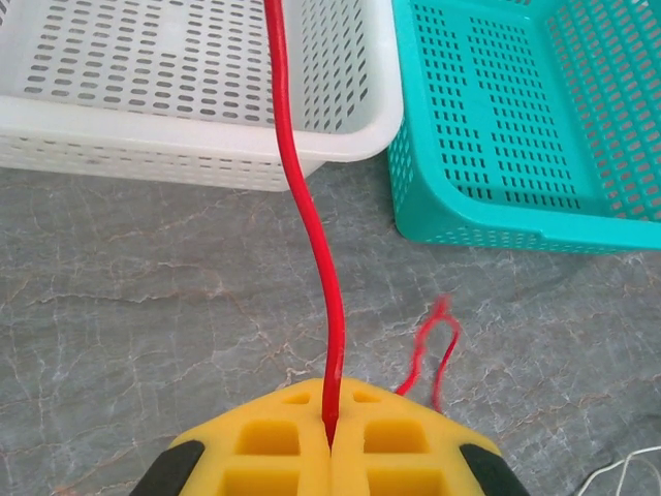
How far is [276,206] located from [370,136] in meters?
0.110

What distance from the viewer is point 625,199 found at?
33.4 cm

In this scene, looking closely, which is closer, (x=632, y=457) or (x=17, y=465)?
(x=17, y=465)

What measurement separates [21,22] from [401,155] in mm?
276

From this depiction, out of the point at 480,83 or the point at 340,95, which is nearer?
the point at 340,95

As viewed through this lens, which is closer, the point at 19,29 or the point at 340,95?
the point at 340,95

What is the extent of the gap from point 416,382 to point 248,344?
0.360 feet

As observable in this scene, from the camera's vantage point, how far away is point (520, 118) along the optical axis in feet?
1.250

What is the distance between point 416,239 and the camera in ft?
0.928

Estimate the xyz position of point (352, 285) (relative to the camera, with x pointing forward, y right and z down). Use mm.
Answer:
(274, 18, 25)

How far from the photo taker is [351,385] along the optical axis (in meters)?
0.086

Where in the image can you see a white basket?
[207,145]

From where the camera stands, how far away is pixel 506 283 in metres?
0.307

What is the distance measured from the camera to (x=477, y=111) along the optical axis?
1.202 ft

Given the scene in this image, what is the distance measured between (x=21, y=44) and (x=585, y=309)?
0.452 metres

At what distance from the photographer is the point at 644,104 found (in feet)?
1.086

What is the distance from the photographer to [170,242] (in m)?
0.254

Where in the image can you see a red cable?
(306,207)

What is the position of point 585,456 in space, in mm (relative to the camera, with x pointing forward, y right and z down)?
(269, 174, 138)
